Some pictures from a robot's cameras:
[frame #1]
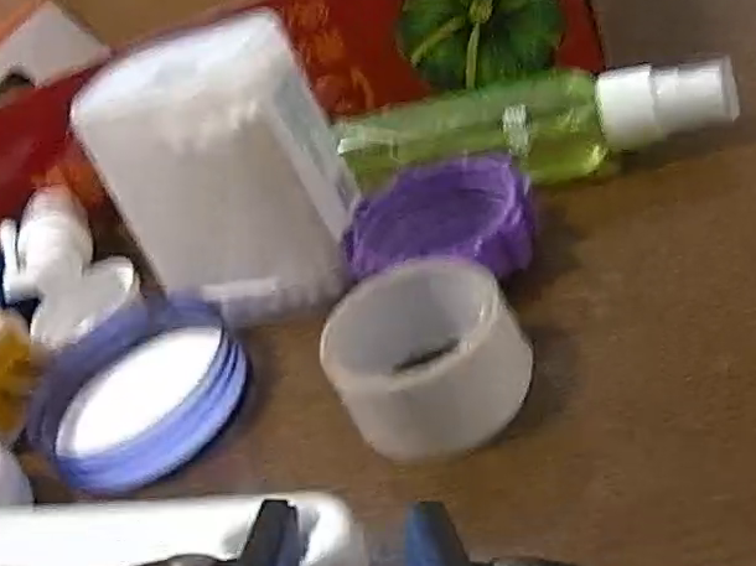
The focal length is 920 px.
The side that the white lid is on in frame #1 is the right.
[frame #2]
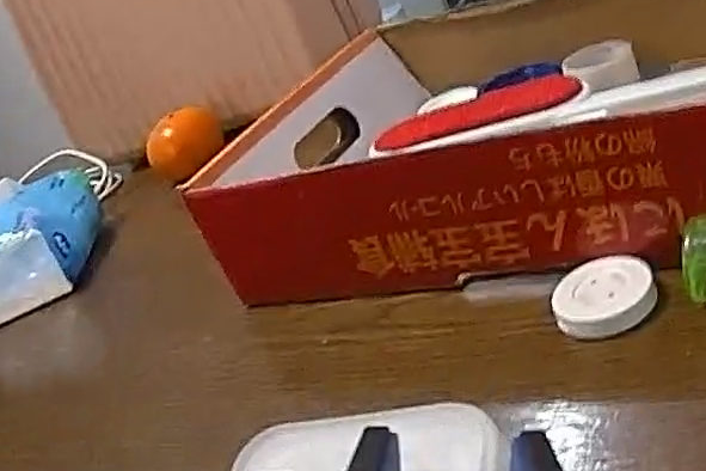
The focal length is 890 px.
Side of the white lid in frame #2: right.
